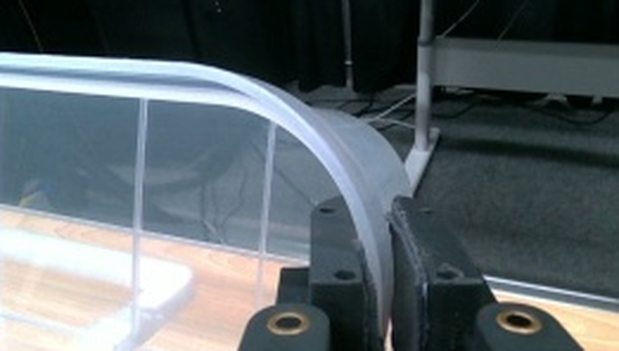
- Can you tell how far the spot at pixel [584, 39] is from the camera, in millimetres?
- 1591 millimetres, roughly.
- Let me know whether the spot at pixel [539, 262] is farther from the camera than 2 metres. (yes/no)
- no
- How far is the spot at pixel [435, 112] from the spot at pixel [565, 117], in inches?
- Around 18.0 inches.
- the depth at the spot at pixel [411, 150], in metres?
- Roughly 1.680 metres from the viewpoint.
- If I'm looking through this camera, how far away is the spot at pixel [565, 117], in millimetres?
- It's roughly 1803 millimetres from the lens.
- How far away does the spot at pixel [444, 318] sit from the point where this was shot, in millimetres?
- Maybe 79 millimetres.
